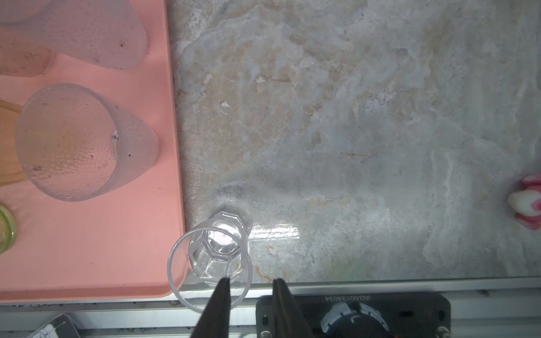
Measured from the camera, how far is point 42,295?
202 mm

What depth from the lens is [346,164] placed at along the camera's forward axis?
0.721ft

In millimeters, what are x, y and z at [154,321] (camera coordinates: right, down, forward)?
(-132, 164, 221)

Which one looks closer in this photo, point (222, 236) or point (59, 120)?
point (59, 120)

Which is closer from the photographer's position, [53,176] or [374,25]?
[53,176]

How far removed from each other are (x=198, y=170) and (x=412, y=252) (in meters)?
0.24

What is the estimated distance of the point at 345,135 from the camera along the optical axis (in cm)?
21.8

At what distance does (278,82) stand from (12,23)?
7.26 inches

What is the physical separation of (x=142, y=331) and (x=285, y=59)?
0.32 meters

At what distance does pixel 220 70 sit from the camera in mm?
207

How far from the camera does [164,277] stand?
21.4 centimetres

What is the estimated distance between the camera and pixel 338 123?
21.7 centimetres

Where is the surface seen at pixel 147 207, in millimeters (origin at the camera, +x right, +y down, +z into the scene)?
(-132, 39, 209)

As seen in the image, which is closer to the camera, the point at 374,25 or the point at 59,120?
the point at 59,120

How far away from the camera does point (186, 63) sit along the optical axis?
20.5 cm

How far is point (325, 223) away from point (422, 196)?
10.1cm

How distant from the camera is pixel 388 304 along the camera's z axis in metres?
0.22

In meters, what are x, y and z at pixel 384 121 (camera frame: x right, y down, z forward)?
(0.112, -0.044, 0.219)

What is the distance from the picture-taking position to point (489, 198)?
22.9 centimetres

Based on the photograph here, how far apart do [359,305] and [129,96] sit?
30.8cm

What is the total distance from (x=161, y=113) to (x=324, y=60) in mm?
171
